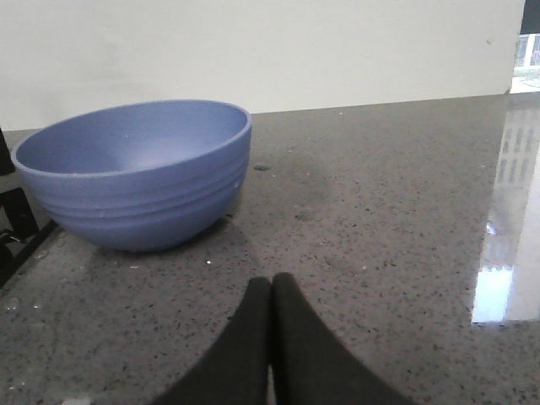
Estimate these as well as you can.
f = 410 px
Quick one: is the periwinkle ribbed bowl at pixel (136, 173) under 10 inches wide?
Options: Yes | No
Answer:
Yes
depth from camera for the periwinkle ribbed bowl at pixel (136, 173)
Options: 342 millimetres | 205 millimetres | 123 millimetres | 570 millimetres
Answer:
205 millimetres
